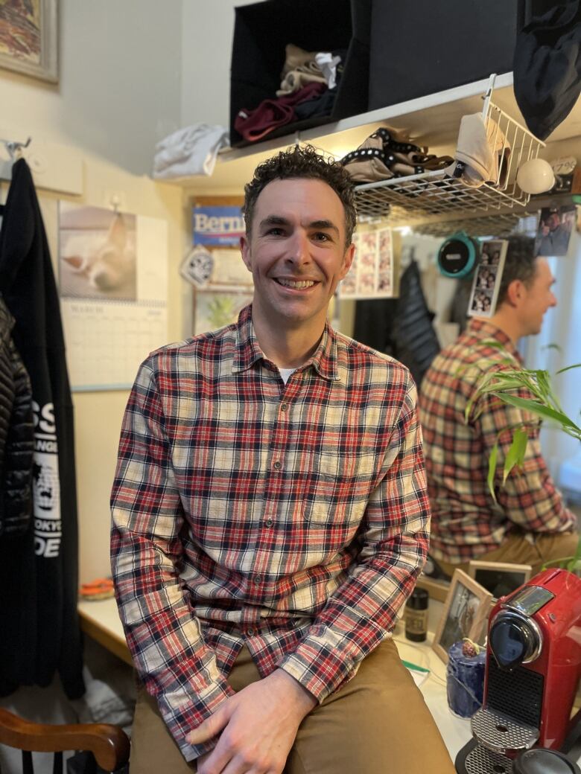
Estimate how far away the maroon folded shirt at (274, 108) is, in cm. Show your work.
Opposite edges: (234, 129), (326, 88)
True size: about 25.6 cm
Apparent size = sqrt((326 - 234)^2 + (129 - 88)^2) = 101 px
Focal length: about 570 px
Distance from the camera = focal length * true size / apparent size = 570 * 25.6 / 101 = 144.5 cm
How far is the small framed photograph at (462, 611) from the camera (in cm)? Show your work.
Opposite edges: (470, 576), (445, 664)
True size: about 21.0 cm
Apparent size = sqrt((470 - 445)^2 + (664 - 576)^2) = 91 px
Distance from the camera = focal length * true size / apparent size = 570 * 21.0 / 91 = 131.5 cm
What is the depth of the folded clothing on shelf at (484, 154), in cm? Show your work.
Opposite edges: (478, 112), (478, 186)
True size: about 13.6 cm
Apparent size = 186 - 112 = 74 px
Distance from the camera = focal length * true size / apparent size = 570 * 13.6 / 74 = 104.8 cm
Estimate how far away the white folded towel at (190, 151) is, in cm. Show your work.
Opposite edges: (156, 146), (225, 146)
True size: about 20.8 cm
Apparent size = 225 - 156 = 69 px
Distance from the camera = focal length * true size / apparent size = 570 * 20.8 / 69 = 171.8 cm
